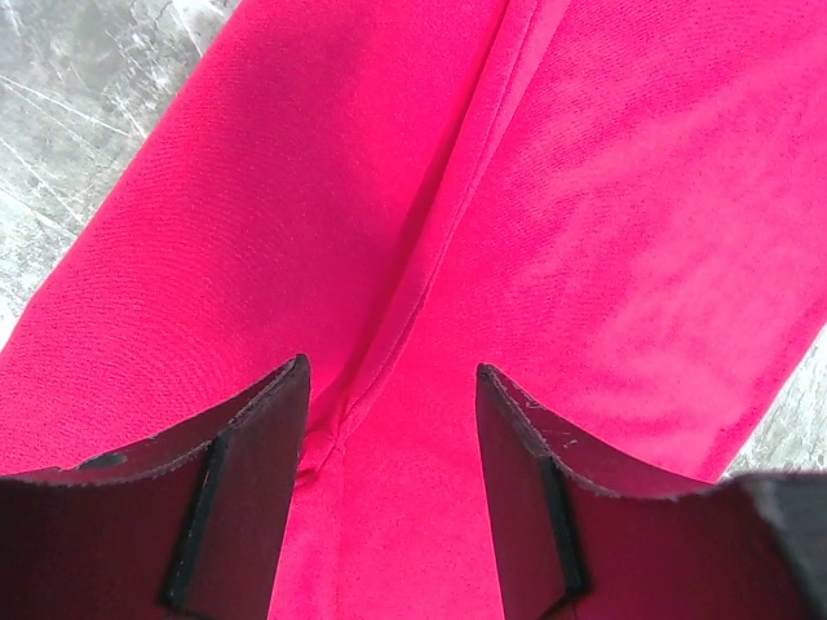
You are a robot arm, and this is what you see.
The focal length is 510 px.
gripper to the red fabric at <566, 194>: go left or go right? The red fabric at <566, 194>? right.
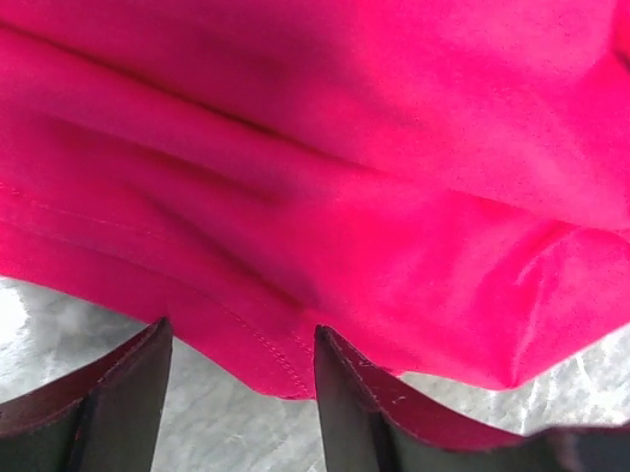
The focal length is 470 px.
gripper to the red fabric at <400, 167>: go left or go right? The red fabric at <400, 167>? right.
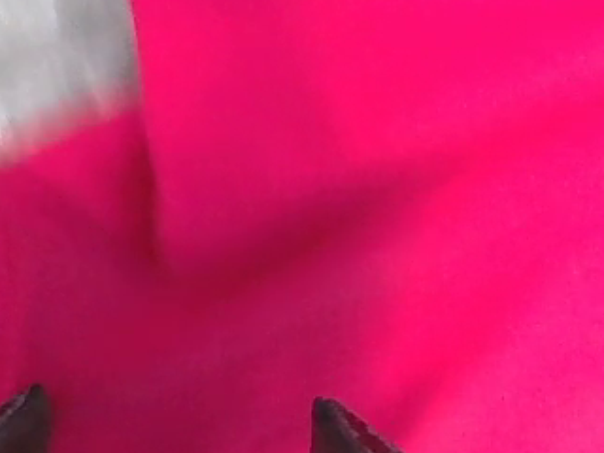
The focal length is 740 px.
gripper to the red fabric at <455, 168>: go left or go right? The red fabric at <455, 168>? right.
